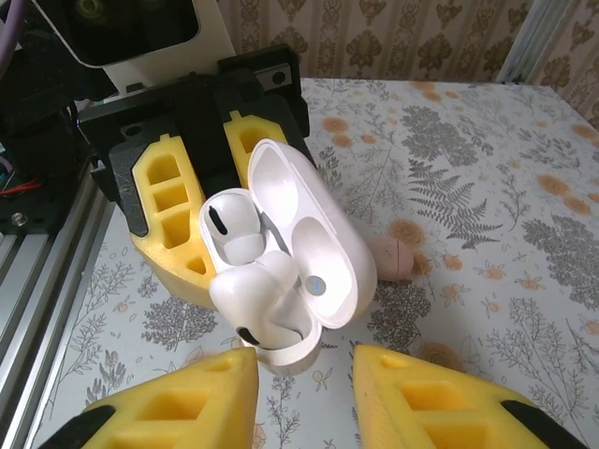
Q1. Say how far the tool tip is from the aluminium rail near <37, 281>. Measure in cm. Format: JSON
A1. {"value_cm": 35}

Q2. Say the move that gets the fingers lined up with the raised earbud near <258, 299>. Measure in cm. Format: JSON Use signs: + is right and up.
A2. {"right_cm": -1, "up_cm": 2}

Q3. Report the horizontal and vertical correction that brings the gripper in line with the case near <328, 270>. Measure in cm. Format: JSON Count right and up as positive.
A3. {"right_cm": 1, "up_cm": 2}

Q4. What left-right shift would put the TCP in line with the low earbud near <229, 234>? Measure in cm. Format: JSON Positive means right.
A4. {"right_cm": -2}

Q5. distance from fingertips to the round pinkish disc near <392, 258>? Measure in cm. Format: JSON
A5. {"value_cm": 27}

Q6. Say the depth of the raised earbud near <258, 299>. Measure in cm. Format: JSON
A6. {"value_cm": 9}

